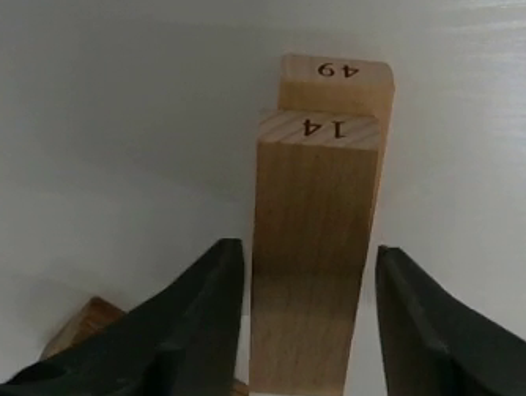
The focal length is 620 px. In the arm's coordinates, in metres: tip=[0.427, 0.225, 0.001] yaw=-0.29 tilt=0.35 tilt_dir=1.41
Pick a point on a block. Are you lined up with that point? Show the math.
Block: pixel (317, 158)
Where the gripper would land: (305, 255)
Gap right in the picture ≈ 0.003 m
Gap up in the picture ≈ 0.034 m
Picture right, in the arm's axes = (cos(yaw), sin(yaw)) = (cos(-0.29), sin(-0.29)) = (0.958, -0.286)
Picture up, in the arm's axes = (-sin(yaw), cos(yaw)) = (0.286, 0.958)
Move = gap right × picture right + gap up × picture up = 0.003 × (0.958, -0.286) + 0.034 × (0.286, 0.958) = (0.013, 0.032) m
New position = tip + move = (0.427, 0.225) + (0.013, 0.032) = (0.440, 0.257) m
Length of the move = √(0.013² + 0.032²) = 0.035 m
Lined up (within 0.02 m)? 0.035 ≥ 0.02, so no
